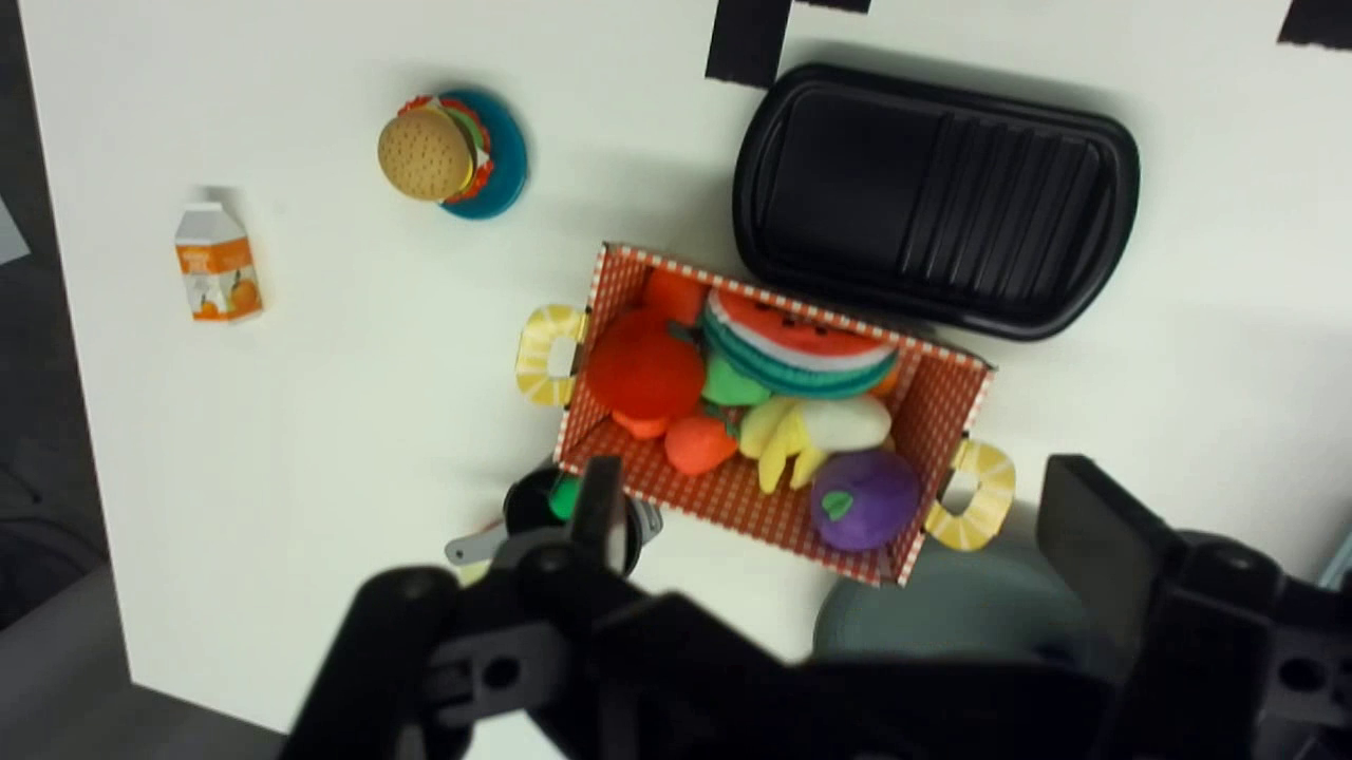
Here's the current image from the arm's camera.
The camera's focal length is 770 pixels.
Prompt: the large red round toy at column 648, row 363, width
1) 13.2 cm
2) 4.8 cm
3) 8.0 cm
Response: 3)

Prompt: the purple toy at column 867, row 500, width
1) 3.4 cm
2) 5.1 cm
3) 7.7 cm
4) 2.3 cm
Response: 3)

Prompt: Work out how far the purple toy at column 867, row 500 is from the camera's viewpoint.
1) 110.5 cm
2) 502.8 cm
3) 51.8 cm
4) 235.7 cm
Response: 3)

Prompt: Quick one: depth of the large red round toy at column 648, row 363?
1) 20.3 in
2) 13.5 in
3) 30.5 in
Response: 1)

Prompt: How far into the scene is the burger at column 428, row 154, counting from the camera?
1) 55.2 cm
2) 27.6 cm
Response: 1)

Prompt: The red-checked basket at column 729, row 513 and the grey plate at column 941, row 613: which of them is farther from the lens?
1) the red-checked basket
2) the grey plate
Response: 2)

